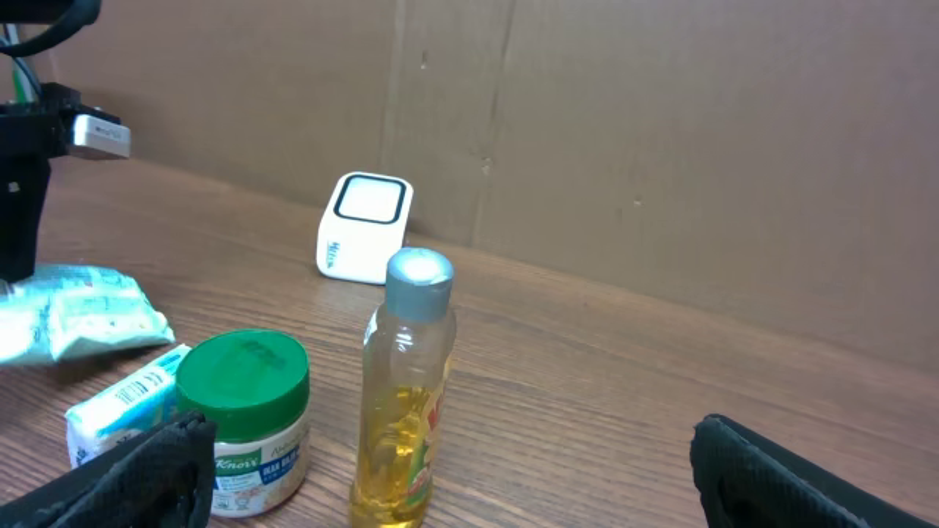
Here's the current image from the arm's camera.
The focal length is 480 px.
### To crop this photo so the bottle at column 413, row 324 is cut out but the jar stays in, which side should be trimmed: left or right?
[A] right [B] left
[A]

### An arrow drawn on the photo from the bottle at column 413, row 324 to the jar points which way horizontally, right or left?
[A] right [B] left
[B]

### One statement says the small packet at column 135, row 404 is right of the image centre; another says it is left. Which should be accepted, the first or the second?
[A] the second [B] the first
[A]

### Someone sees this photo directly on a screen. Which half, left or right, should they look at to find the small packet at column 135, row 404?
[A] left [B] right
[A]

